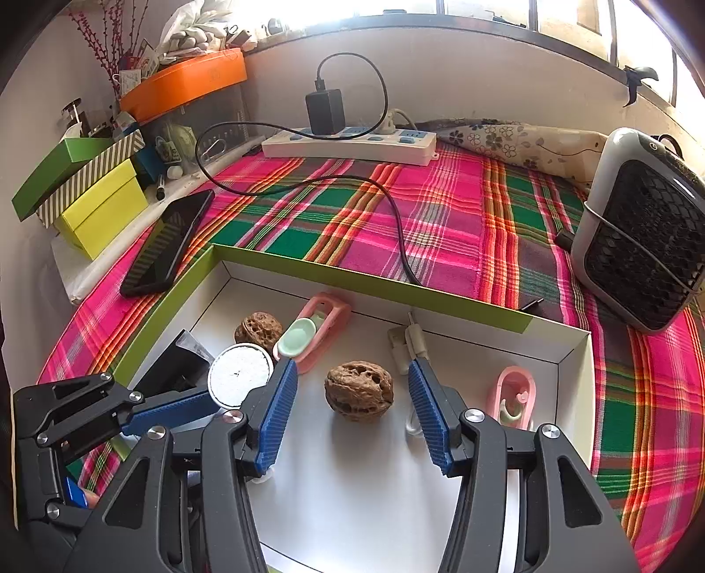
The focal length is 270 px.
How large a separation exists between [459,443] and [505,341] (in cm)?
7.8

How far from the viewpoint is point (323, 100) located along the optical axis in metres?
0.293

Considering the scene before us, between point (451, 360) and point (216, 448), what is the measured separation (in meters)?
0.119

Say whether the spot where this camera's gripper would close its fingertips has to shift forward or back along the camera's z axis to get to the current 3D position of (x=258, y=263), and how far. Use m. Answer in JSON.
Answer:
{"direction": "forward", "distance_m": 0.036}

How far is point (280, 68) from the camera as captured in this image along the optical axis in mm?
362

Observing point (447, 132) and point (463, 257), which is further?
point (447, 132)

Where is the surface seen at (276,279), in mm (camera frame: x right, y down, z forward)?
(-47, -10, 170)

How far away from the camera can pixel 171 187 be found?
0.379m

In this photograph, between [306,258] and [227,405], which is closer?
[227,405]

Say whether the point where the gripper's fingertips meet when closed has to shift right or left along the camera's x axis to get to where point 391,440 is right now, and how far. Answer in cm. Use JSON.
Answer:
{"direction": "right", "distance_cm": 1.8}

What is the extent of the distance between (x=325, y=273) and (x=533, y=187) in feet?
0.941

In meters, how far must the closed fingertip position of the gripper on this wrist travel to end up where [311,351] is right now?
0.023

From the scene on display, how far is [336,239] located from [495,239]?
0.132 meters

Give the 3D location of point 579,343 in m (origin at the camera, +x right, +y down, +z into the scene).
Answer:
(0.119, 0.025, 0.102)

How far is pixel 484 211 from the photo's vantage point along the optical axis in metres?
0.225

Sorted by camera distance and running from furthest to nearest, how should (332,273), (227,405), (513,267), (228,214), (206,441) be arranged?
(228,214) → (513,267) → (332,273) → (227,405) → (206,441)

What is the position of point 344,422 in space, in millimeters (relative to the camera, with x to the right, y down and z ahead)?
(-3, 62, 123)

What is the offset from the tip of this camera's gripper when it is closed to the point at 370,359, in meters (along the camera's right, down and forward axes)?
(0.010, -0.002, 0.014)

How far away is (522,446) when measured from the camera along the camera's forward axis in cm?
6.2

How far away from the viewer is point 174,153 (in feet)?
1.232

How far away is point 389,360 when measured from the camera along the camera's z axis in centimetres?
14.1

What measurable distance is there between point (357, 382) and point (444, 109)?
41.4 centimetres

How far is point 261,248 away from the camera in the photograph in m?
0.216

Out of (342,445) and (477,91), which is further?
(477,91)

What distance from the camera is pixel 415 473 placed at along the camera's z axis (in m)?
0.103

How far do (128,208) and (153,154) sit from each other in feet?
0.547

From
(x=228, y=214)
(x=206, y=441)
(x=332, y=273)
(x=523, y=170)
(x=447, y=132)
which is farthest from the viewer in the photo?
(x=447, y=132)
